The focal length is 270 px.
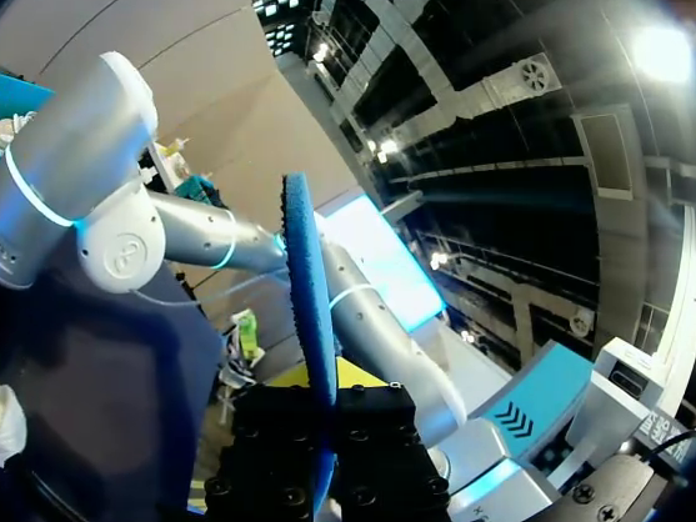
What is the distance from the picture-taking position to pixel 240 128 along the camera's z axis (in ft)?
6.75

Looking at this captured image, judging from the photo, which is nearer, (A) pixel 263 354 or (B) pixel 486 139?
(A) pixel 263 354

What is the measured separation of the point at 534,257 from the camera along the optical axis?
474.6 centimetres

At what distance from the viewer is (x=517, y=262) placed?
17.226 feet

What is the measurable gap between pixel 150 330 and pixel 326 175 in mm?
1932

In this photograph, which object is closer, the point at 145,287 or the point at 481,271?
the point at 145,287

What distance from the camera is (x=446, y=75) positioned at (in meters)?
3.92

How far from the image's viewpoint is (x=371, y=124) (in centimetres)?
674.9

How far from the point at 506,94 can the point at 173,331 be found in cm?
511.6

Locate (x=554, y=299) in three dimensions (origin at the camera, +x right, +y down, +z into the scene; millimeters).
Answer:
(4678, 869, 4596)

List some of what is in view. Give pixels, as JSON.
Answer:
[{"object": "insole", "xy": [305, 287]}]

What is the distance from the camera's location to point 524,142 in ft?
11.79

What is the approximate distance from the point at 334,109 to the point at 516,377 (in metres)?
8.26

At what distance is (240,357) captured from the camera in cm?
147.5

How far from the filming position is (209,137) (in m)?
2.02

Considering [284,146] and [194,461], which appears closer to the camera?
[194,461]

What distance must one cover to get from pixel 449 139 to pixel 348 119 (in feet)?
11.43

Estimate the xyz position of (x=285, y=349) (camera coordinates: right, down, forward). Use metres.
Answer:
(-0.514, 0.739, 2.083)
